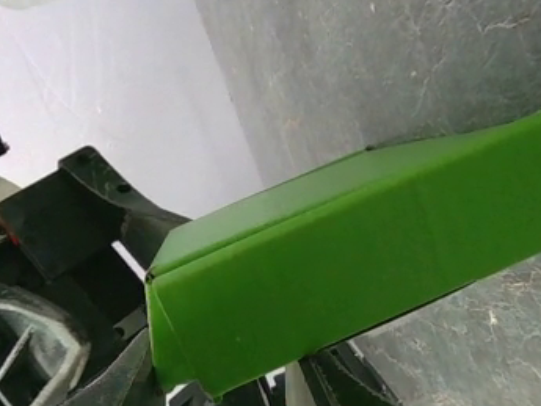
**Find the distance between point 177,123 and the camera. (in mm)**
747 mm

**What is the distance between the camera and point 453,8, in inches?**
5.5 in

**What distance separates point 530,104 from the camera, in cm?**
12.3 cm

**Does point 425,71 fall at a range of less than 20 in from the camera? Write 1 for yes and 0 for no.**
1

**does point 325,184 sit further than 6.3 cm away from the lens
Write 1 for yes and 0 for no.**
1

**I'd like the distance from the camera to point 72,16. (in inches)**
28.0 in

